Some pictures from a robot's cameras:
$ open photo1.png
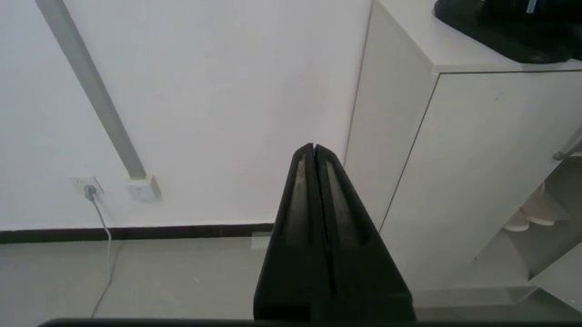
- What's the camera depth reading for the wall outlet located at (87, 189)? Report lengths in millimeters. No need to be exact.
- around 732 millimeters
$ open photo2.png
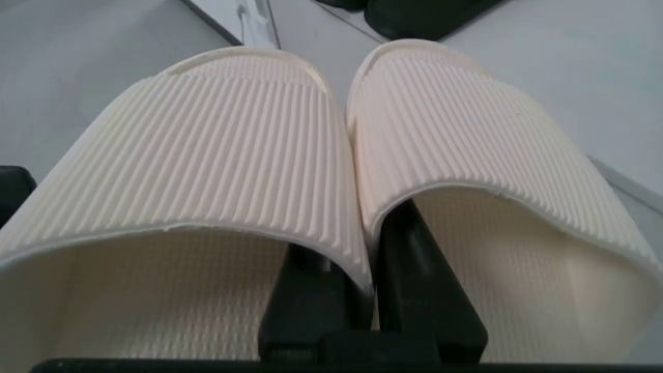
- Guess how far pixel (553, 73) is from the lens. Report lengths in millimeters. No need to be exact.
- around 312 millimeters
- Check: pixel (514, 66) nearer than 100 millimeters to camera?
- no
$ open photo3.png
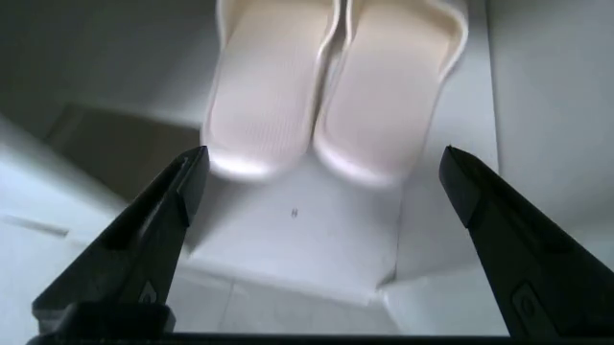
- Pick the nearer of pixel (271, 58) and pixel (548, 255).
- pixel (548, 255)
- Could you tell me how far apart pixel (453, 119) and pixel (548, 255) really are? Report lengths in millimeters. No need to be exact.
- around 154 millimeters
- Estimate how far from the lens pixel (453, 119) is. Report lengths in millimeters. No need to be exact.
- around 213 millimeters
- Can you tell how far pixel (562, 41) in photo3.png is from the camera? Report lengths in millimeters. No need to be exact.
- around 172 millimeters
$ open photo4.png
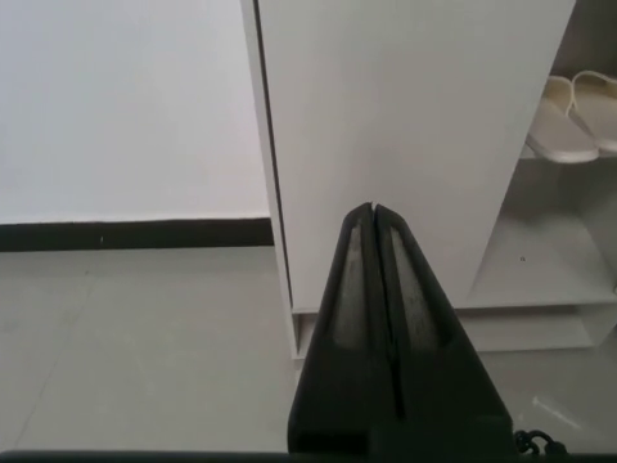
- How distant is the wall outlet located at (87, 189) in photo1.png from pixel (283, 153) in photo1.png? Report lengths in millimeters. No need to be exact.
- around 496 millimeters
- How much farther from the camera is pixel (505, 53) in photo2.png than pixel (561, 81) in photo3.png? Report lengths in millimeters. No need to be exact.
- 164 millimeters
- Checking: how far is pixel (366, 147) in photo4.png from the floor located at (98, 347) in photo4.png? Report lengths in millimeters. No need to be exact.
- around 514 millimeters
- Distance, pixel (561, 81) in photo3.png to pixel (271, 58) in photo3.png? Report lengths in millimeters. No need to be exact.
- around 167 millimeters
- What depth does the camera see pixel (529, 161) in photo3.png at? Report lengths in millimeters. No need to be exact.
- around 178 millimeters
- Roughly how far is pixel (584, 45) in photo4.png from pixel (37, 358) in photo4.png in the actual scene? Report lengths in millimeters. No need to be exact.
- around 864 millimeters
